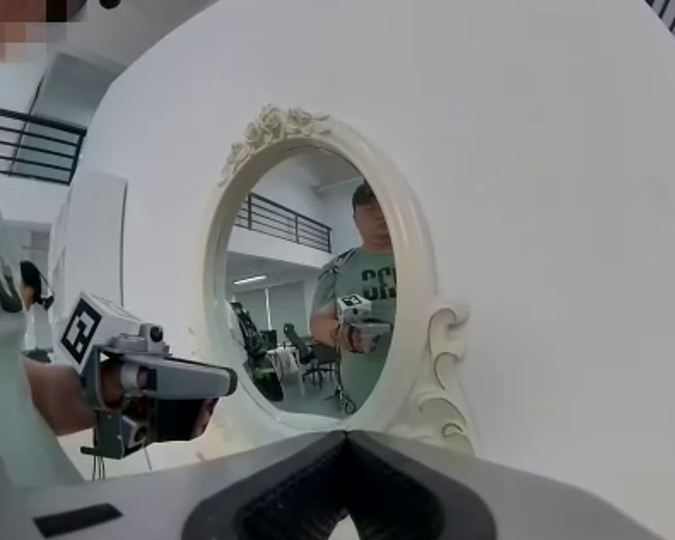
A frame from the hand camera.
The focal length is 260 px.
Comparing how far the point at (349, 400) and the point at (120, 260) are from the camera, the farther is the point at (120, 260).
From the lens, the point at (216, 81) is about 27.4 in away.
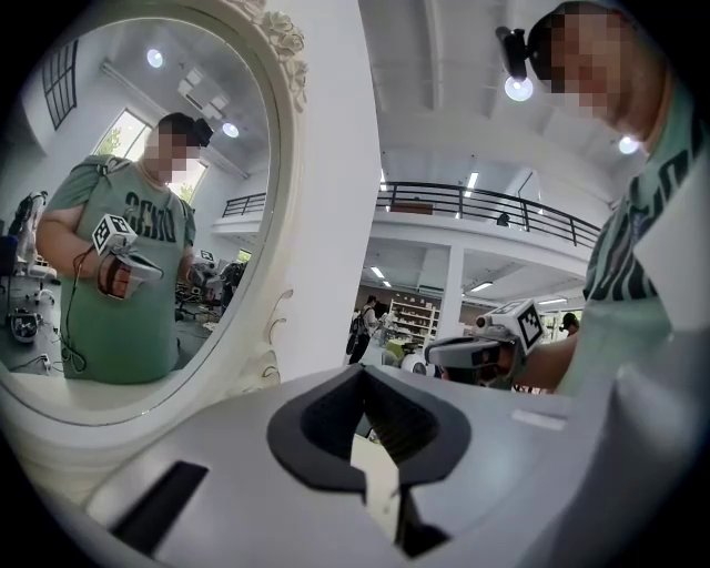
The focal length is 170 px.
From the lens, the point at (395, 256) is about 143.6 in away.
